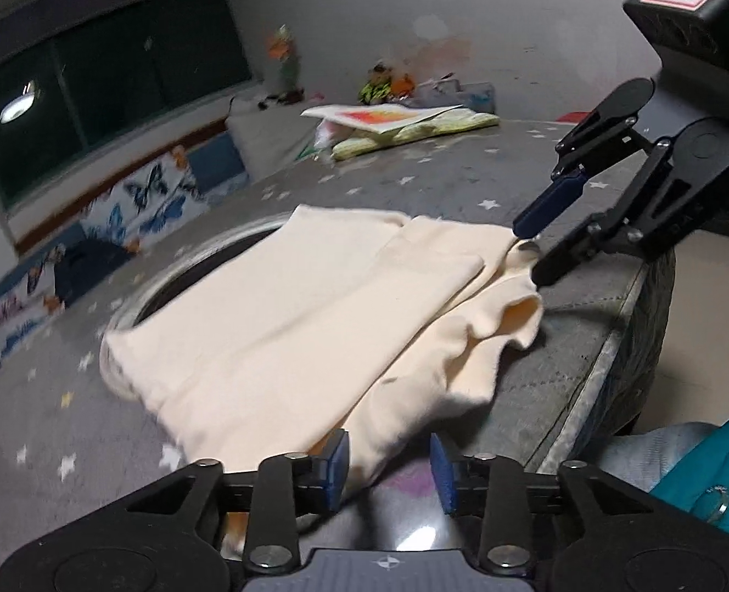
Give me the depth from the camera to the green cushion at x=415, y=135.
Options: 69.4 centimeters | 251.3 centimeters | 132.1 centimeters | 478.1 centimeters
69.4 centimeters
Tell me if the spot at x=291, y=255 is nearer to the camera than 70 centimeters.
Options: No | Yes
Yes
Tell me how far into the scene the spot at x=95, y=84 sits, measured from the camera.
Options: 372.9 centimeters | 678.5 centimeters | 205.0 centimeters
205.0 centimeters
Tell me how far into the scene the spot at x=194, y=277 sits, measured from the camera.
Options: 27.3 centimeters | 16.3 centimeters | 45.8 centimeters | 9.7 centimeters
45.8 centimeters
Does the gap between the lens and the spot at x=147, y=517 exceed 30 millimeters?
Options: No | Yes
Yes
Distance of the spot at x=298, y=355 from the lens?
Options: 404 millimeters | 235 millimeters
235 millimeters
